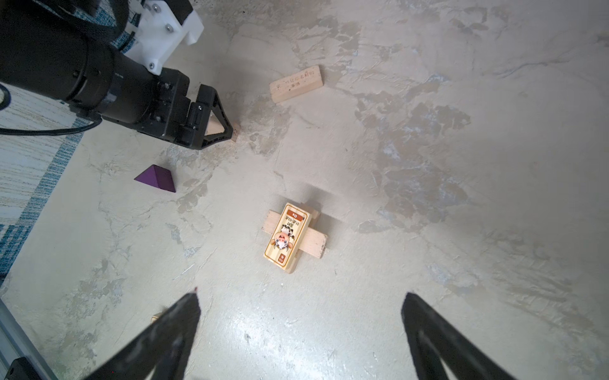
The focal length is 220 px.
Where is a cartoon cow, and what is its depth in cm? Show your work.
Location: (282, 242)
Edge pixels: (279, 248), (291, 228)
Size in the image = √((291 − 279)² + (248 − 228)²) = 23 px
Actual size ≈ 2.3 cm
Distance = focal length × actual size / size in the image = 220 × 2.3 / 23 = 22.0 cm
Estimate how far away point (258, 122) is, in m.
0.322
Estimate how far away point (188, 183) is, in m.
0.332
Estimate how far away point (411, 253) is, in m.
0.228
